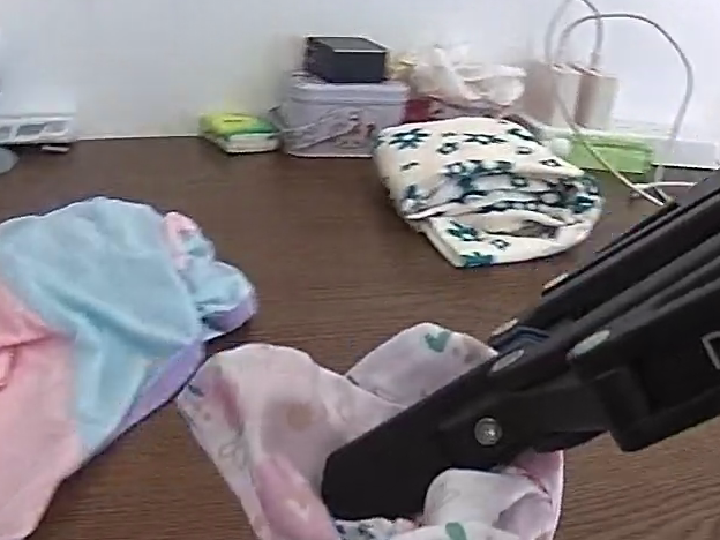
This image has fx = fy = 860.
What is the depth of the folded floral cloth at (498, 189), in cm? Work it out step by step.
True span ≈ 14.4 cm
Edges: (390, 201), (590, 179)
Apparent span = √((590 - 390)² + (201 - 179)²) = 201 px
Depth = focal length × true span / apparent span = 860 × 14.4 / 201 = 61.6 cm
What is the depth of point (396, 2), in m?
0.747
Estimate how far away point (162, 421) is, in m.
0.379
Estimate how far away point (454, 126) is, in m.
0.647
